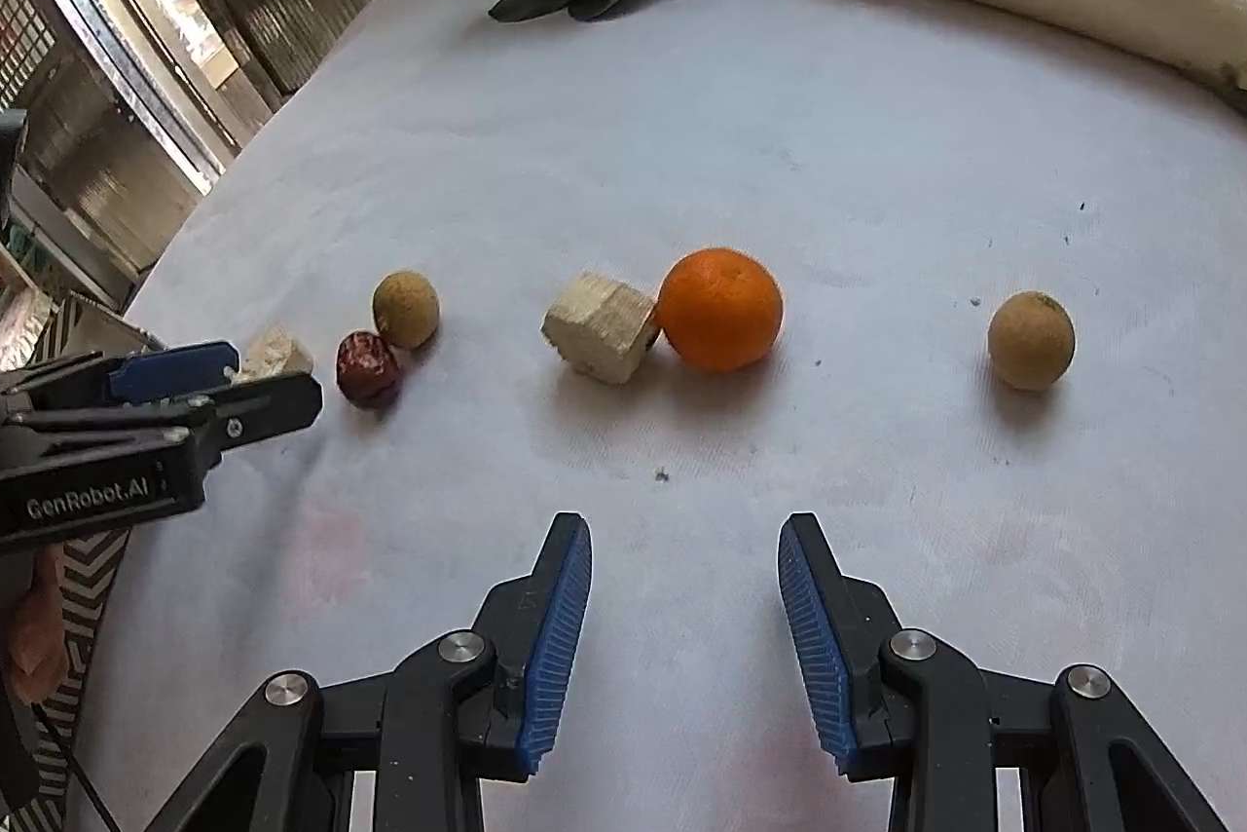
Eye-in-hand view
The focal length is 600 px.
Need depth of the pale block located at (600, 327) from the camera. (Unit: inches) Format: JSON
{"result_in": 5.9}

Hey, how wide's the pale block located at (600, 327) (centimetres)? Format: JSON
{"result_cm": 2.8}

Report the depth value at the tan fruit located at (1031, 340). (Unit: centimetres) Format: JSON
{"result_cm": 12.7}

